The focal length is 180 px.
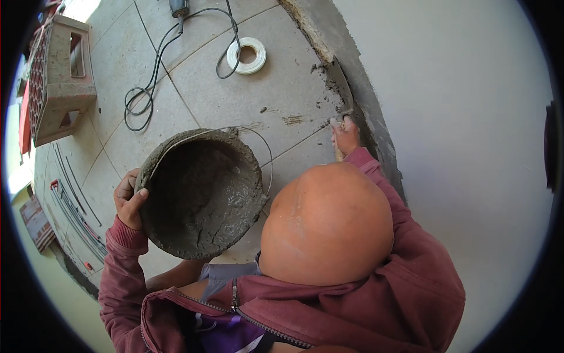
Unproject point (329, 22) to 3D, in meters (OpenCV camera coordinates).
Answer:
(0.103, -0.273, 0.312)

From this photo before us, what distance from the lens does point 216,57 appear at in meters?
0.438

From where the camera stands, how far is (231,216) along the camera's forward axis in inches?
15.98

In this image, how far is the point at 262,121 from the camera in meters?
0.503

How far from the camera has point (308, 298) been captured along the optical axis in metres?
0.129

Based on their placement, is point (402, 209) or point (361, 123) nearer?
point (402, 209)

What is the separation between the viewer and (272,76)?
477 mm

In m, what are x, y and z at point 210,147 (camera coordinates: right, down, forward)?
(-0.171, -0.003, 0.406)

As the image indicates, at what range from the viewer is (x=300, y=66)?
0.482m

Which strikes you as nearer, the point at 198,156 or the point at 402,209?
the point at 402,209

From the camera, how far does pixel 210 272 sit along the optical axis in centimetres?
32.4

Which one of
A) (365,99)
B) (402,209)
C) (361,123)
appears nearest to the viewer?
(402,209)

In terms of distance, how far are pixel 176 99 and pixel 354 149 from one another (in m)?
0.501

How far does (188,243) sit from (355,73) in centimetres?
55.0

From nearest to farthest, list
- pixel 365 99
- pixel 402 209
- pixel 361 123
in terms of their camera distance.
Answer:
pixel 402 209 → pixel 365 99 → pixel 361 123

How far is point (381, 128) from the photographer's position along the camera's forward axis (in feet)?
1.340

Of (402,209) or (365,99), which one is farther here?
(365,99)

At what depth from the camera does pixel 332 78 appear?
0.501 m

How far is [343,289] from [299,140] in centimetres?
43.4

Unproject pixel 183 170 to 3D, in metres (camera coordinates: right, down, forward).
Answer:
(-0.240, 0.053, 0.387)

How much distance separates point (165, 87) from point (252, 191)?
1.293 feet

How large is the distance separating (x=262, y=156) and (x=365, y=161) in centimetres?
29.1

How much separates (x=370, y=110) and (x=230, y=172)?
0.380m
